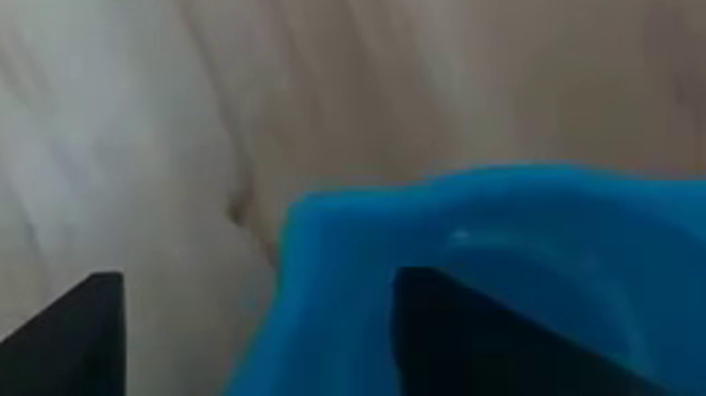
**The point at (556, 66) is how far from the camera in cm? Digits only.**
13.7

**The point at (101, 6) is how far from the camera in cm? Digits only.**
12.8

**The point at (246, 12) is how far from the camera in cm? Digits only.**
13.1

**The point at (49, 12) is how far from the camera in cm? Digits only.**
12.7

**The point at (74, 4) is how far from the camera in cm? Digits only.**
12.8

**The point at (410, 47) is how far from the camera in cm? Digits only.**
13.4

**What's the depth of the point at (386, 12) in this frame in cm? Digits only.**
13.4

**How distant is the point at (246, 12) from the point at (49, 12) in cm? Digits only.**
3.0

